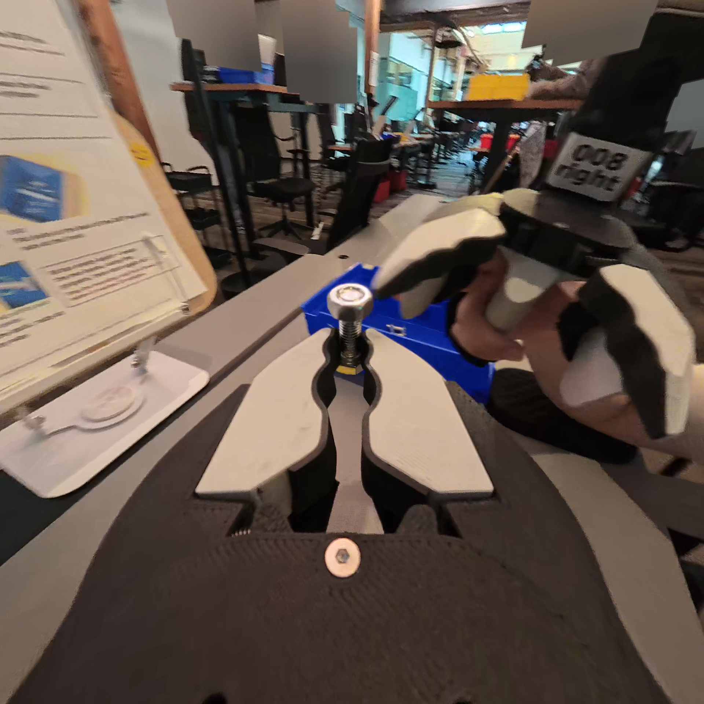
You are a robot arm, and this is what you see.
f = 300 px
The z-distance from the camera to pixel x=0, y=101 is 25.0 centimeters.
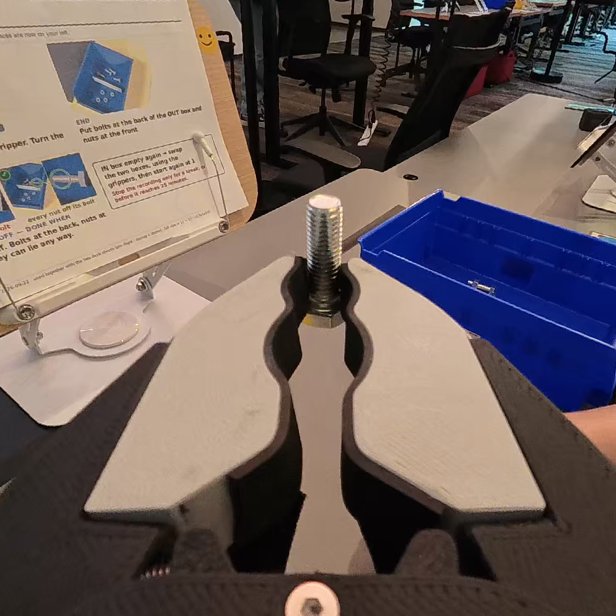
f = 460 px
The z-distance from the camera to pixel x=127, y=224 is 40.5 centimeters.
